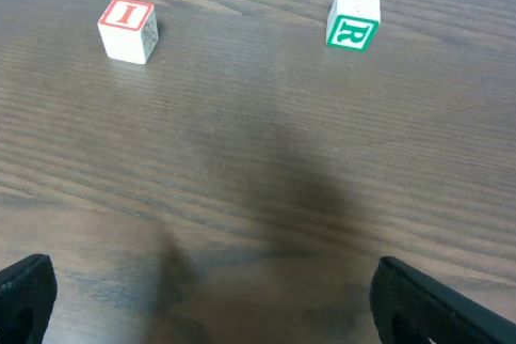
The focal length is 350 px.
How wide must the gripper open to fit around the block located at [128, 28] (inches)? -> ~1.6 in
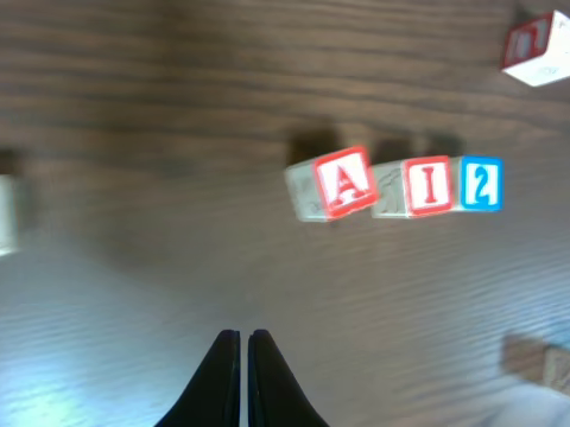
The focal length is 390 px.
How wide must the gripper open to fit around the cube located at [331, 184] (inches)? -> ~1.6 in
